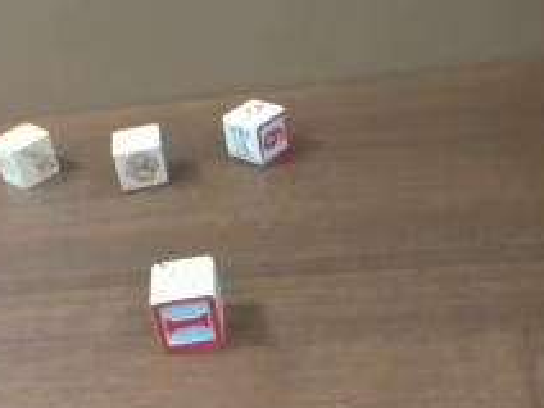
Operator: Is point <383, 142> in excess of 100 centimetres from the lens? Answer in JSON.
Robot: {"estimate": false}
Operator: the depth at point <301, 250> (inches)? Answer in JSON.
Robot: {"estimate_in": 17.5}
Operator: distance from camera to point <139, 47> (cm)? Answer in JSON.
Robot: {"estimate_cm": 61.0}
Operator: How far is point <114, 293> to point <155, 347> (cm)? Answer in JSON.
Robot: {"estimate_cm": 5.2}
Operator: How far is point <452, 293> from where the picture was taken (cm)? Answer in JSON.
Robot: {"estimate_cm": 39.7}
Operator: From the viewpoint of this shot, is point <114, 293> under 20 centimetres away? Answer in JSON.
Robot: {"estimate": false}
